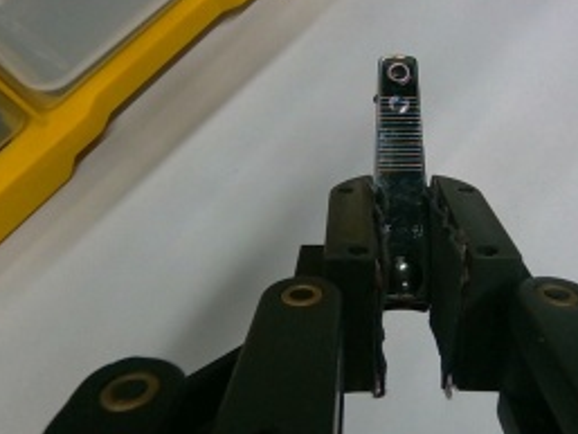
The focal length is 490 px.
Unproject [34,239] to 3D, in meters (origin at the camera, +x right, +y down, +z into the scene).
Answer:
(-0.112, 0.010, 0.235)

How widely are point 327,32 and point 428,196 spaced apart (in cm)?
18.8

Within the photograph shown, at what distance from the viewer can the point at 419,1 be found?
25.2cm

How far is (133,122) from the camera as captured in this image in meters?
0.249

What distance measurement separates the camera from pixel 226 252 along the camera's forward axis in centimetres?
21.9

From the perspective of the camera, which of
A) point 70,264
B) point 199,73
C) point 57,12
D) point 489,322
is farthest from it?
point 199,73

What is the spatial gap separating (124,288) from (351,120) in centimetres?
12.7

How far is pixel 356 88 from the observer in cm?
23.8

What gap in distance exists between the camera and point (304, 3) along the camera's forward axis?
10.25 inches

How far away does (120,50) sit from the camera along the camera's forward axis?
0.230 meters

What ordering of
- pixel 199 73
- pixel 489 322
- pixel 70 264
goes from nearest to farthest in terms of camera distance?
1. pixel 489 322
2. pixel 70 264
3. pixel 199 73

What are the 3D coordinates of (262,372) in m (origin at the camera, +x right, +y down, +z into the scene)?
(-0.003, 0.018, 0.057)

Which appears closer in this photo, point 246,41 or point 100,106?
point 100,106

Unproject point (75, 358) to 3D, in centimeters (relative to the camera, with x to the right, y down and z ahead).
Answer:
(-8.6, 5.8, 21.3)

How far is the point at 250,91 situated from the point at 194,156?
0.043 meters

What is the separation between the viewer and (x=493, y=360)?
0.226ft

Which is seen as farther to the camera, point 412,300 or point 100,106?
point 100,106

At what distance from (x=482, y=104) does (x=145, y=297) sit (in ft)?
0.583

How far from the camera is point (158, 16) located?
234 mm

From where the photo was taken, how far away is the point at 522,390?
2.46 inches

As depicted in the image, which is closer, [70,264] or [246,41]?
[70,264]

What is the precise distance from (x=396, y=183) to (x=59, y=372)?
179 mm

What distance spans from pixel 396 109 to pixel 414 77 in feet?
0.041
